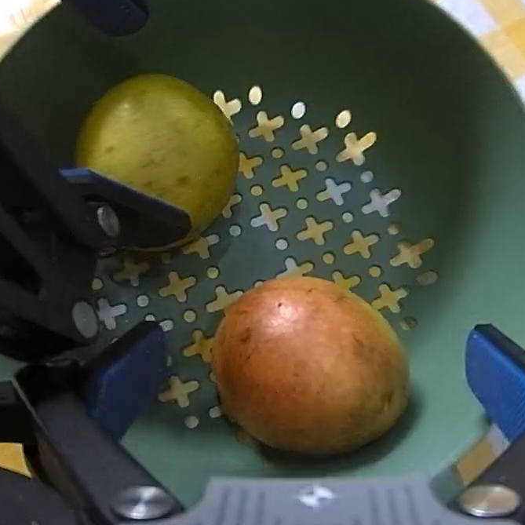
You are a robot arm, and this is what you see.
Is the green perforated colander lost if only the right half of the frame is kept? No.
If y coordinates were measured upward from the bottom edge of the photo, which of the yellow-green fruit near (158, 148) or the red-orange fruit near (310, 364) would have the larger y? The yellow-green fruit.
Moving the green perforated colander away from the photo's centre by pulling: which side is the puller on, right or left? Right.
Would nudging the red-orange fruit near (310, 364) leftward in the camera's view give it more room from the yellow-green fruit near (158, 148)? No.
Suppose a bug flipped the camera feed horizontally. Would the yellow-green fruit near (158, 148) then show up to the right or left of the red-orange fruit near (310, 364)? Right.
